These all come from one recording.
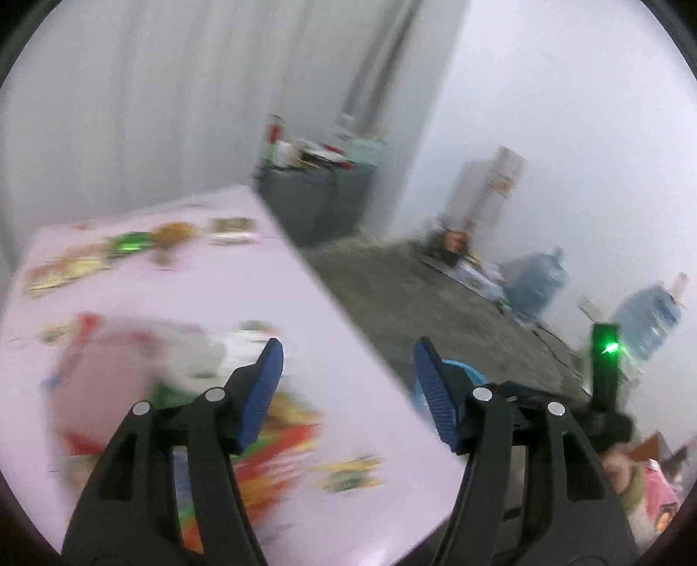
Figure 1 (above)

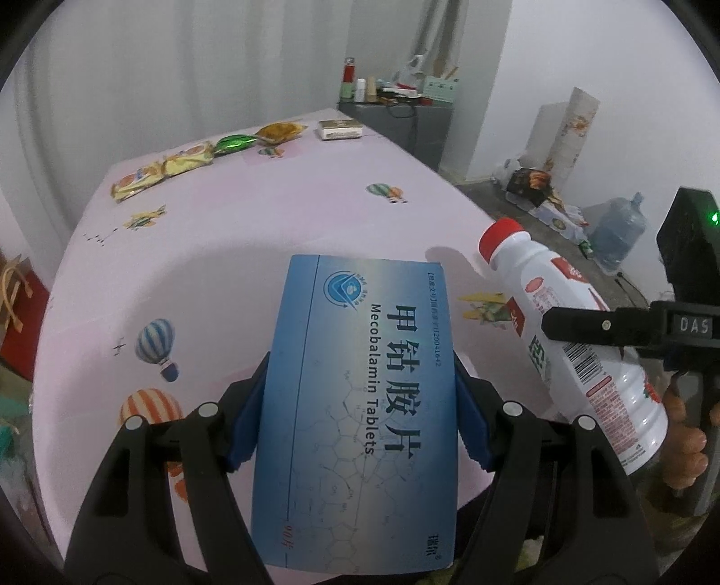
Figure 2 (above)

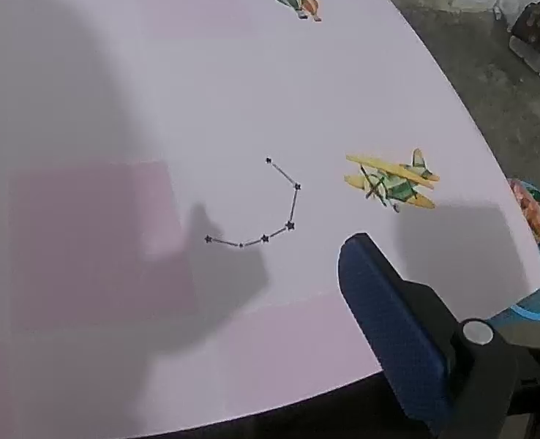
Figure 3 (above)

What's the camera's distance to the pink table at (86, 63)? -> approx. 288 mm
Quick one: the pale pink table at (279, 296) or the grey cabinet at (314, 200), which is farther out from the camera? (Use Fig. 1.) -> the grey cabinet
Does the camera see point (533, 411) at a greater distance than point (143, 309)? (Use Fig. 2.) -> no
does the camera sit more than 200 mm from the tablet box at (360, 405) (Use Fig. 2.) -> no
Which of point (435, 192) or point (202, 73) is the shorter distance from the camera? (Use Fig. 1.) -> point (202, 73)
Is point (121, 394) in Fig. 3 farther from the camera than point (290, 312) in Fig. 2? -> yes
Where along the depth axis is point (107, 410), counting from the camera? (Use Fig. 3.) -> approx. 191 mm
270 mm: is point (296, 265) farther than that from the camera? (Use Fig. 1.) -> yes
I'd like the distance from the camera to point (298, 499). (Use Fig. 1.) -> approx. 178 mm
